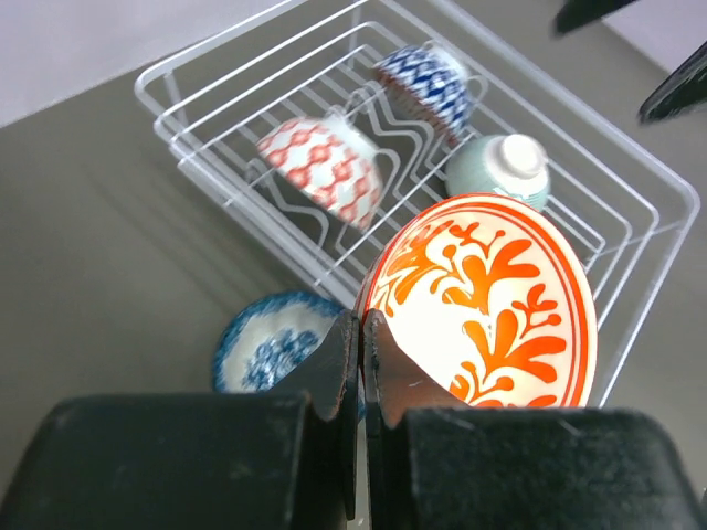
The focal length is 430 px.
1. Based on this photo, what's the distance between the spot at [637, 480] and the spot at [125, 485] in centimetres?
3.6
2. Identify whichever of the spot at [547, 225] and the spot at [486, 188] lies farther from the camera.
spot at [486, 188]
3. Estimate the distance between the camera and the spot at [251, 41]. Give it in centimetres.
50.0
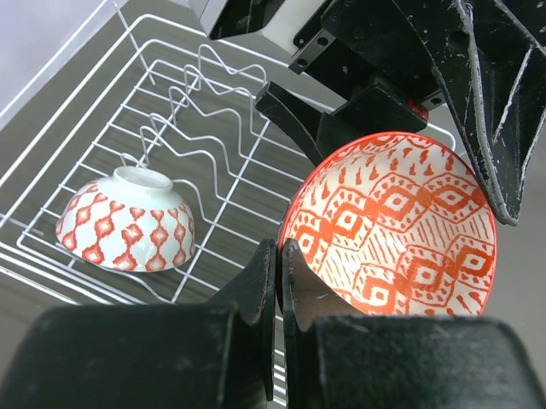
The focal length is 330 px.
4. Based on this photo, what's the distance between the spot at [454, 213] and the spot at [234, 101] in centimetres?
32.4
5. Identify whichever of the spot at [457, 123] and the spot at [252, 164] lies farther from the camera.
spot at [252, 164]
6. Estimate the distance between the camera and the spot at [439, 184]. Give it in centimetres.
17.0
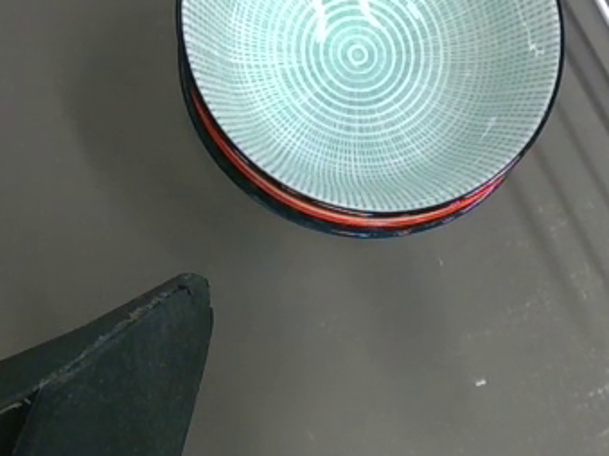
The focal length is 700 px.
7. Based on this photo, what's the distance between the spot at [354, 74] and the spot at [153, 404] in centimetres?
13.9
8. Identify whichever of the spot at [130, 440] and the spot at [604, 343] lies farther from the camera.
spot at [604, 343]
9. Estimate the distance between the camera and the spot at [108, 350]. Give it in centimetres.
10.8
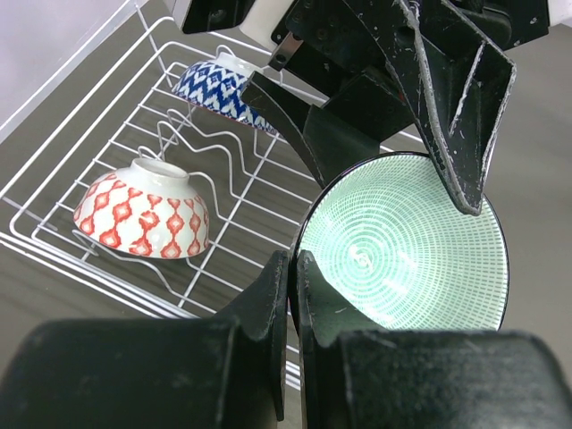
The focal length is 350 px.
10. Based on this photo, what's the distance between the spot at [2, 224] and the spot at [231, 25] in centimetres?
35.0
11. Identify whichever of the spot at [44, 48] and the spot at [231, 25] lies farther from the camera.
spot at [44, 48]
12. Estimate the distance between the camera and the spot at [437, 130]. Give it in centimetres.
14.8
